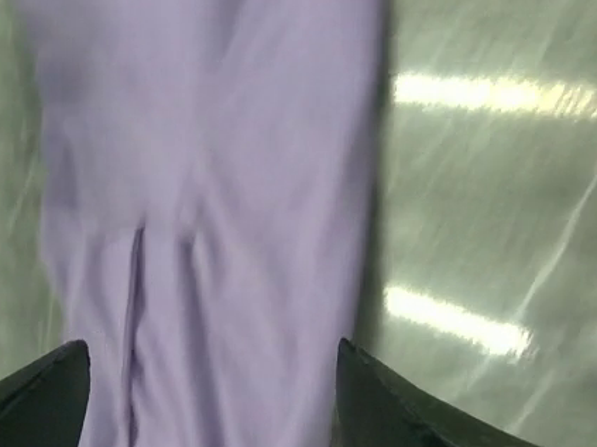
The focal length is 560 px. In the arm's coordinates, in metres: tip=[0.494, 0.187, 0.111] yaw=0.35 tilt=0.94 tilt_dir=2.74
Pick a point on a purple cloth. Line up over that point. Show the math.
Purple cloth: pixel (208, 76)
Where the gripper would land: (395, 282)
Gap right in the image ~ -0.103 m
Gap up in the image ~ 0.079 m
Image right, in the arm's axes = (cos(yaw), sin(yaw)) = (cos(0.35), sin(0.35)) = (0.939, 0.343)
Image up, in the arm's axes = (-sin(yaw), cos(yaw)) = (-0.343, 0.939)
Move = gap right * image right + gap up * image up = -0.103 * (0.939, 0.343) + 0.079 * (-0.343, 0.939) = (-0.124, 0.039) m
New position = tip + move = (0.494, 0.187) + (-0.124, 0.039) = (0.370, 0.226) m
Length of the move = sqrt((-0.124)**2 + 0.039**2) = 0.130 m
Lined up to begin with (within 0.02 m)? 0.130 >= 0.02, so no
